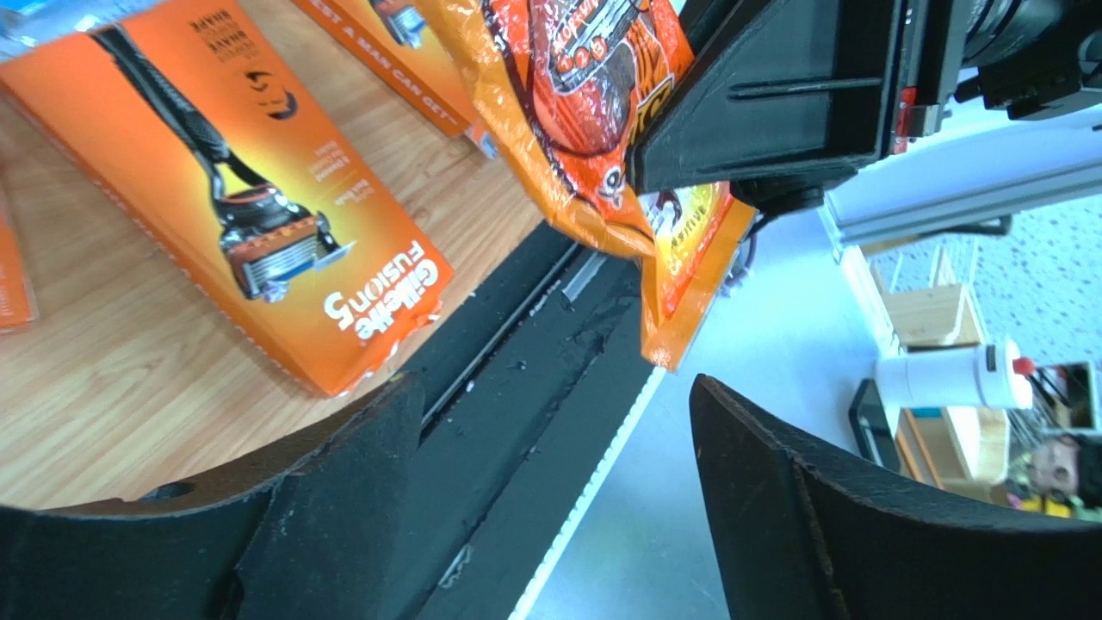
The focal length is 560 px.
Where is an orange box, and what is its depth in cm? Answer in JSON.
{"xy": [182, 114], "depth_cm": 23.7}
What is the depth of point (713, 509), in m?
0.127
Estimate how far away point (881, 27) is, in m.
0.156
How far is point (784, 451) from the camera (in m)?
0.091
